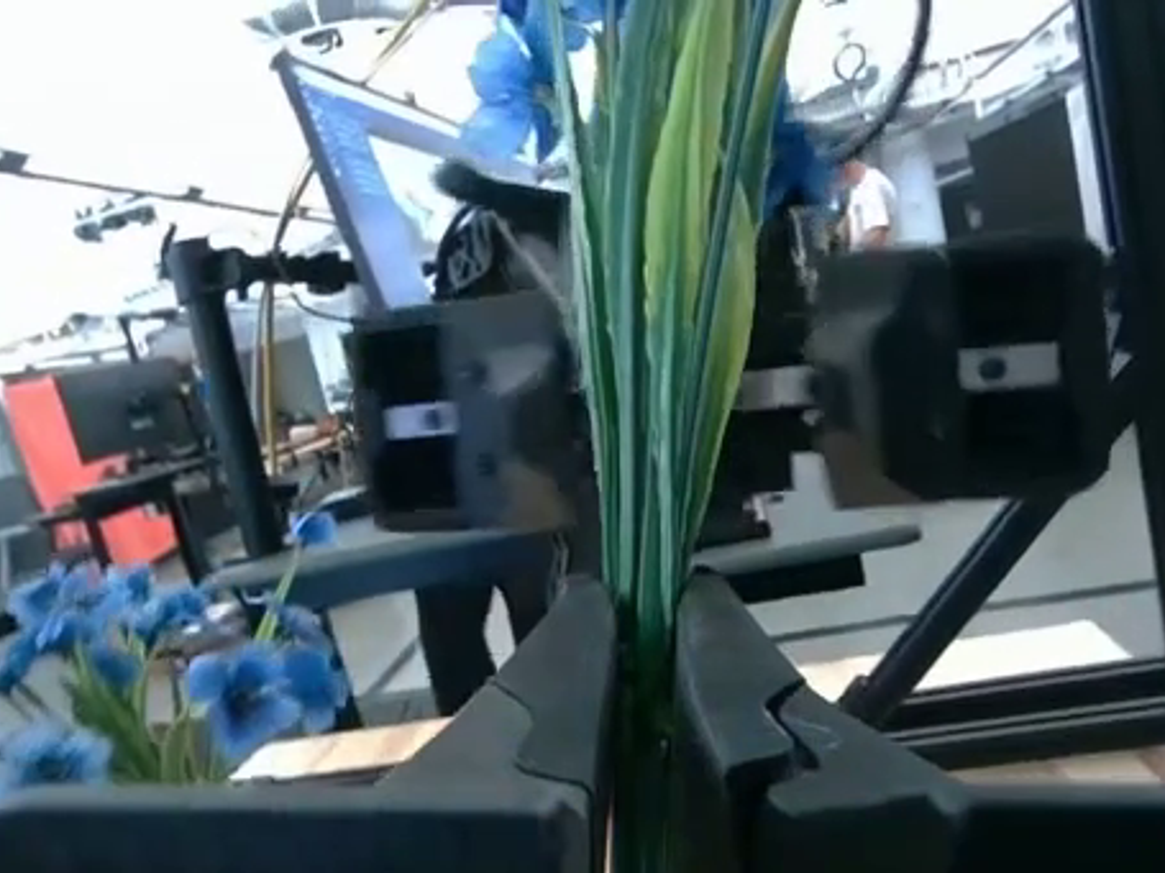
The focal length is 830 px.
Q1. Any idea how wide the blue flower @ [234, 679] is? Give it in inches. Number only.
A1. 1.0

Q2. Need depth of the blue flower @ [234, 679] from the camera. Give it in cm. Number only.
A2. 25.3

